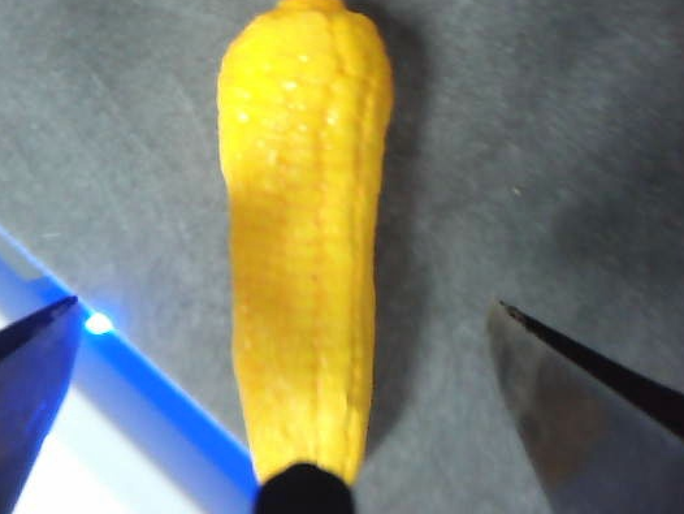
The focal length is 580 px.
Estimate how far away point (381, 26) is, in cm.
16.5
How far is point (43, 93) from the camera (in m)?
0.19
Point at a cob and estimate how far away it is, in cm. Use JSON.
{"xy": [304, 229], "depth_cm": 13.4}
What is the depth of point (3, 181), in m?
0.20
